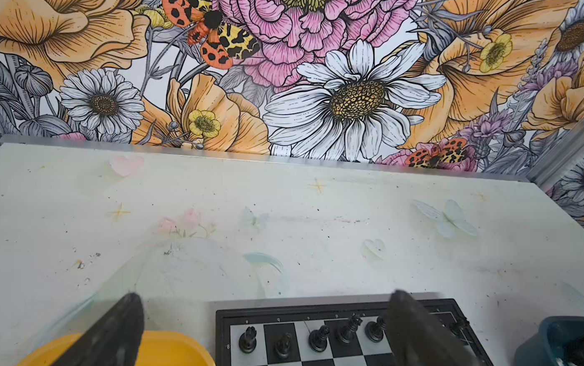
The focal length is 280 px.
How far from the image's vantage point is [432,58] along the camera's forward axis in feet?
1.660

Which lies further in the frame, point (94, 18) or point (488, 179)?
point (488, 179)

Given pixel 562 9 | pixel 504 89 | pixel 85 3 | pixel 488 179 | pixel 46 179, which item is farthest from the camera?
pixel 488 179

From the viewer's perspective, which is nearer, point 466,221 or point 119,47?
point 119,47

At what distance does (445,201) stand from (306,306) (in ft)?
1.307

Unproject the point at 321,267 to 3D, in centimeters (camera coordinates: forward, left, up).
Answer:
(41.9, -3.9, -11.0)

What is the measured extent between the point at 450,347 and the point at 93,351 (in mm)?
87

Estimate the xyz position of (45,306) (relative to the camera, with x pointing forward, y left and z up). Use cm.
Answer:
(29.1, 26.4, -12.2)

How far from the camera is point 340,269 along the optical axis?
1.395 ft

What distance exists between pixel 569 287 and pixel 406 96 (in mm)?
393

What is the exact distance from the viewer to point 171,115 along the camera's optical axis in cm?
48.1

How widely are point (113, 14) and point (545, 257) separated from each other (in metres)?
0.813

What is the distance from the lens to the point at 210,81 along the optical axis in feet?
1.485

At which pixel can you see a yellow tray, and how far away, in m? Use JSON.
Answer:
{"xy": [171, 364], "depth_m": 0.266}

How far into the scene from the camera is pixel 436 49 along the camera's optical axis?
0.496 metres

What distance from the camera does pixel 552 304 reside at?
493 millimetres

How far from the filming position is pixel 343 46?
18.01 inches

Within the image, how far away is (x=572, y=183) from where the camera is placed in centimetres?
74.6
